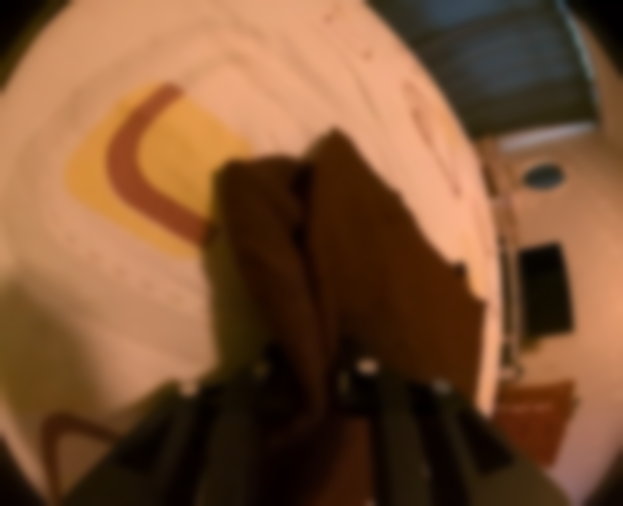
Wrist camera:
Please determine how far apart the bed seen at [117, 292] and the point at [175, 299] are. 23 mm
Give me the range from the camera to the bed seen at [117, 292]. 62 mm
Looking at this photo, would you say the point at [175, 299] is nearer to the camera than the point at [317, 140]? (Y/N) Y
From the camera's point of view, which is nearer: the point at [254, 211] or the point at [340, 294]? the point at [254, 211]
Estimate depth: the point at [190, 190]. 87 mm
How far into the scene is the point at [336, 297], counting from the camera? 122 mm
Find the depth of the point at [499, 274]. 819 mm
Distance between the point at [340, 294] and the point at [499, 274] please 1065 mm
